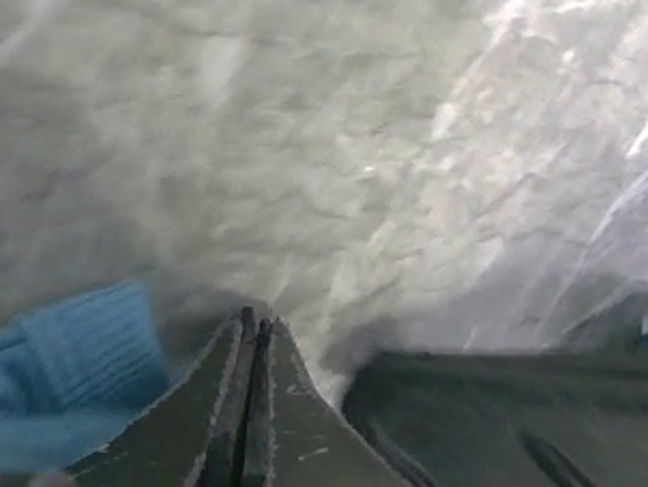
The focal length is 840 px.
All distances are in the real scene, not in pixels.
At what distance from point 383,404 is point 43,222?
7.5 centimetres

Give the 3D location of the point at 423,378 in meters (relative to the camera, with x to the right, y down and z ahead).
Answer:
(0.019, 0.025, 0.159)

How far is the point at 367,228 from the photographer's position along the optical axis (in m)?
0.163

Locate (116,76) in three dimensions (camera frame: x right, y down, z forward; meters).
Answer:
(-0.029, -0.023, 0.117)

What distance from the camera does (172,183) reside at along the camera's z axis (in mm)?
130

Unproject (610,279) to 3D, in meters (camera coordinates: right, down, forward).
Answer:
(0.079, 0.010, 0.235)

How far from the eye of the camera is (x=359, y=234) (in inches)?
6.39

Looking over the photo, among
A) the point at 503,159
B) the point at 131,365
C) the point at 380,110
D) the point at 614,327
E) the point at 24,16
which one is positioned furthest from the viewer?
the point at 614,327

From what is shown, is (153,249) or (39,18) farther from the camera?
(153,249)

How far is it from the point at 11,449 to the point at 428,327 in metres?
0.101

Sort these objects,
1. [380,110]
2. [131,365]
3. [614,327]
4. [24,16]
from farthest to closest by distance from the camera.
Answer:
[614,327] > [380,110] > [131,365] > [24,16]

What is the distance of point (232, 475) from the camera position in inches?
3.17

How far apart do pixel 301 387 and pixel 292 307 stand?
0.051m

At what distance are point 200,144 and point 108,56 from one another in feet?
0.070

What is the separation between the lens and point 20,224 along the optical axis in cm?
11.6

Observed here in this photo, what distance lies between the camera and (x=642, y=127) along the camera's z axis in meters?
0.212

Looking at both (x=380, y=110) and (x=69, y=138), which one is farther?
(x=380, y=110)

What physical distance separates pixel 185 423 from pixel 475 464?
0.079 m

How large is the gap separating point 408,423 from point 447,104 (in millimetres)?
61

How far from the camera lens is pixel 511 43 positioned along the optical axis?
168mm

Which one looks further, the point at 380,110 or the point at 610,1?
the point at 610,1

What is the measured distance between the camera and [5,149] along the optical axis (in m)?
0.111

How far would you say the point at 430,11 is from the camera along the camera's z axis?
150 mm
